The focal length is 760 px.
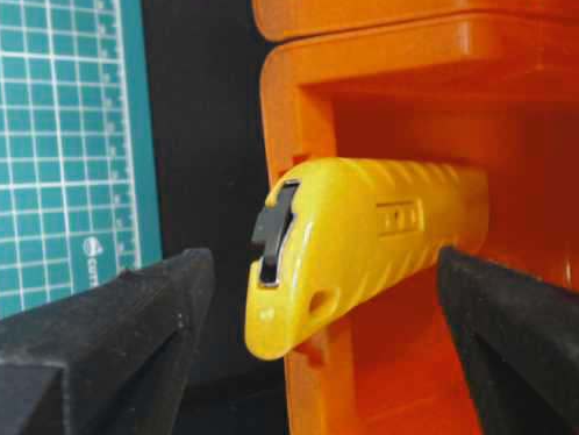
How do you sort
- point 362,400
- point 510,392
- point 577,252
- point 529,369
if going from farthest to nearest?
point 577,252, point 362,400, point 510,392, point 529,369

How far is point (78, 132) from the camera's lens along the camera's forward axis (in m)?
0.30

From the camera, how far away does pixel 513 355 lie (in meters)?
0.11

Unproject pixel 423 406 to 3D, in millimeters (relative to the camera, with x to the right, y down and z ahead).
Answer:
(35, 50, 197)

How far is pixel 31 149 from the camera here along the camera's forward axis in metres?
0.29

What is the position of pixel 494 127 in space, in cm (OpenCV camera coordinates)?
(6.9, -3.0, 25.1)

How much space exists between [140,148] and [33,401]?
246 mm

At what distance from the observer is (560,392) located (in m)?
0.09

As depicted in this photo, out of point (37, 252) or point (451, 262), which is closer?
point (451, 262)

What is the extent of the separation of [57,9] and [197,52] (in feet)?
0.20

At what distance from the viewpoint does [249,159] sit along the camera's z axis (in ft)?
1.16

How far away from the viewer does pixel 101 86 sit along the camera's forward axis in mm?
309

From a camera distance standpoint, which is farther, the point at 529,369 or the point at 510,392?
the point at 510,392

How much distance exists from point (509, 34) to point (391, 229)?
5.1cm

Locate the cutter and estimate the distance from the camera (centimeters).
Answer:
(367, 244), 16.7 centimeters

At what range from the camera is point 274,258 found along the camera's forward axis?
148 millimetres

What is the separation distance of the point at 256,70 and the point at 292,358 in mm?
198

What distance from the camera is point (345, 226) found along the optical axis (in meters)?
0.16
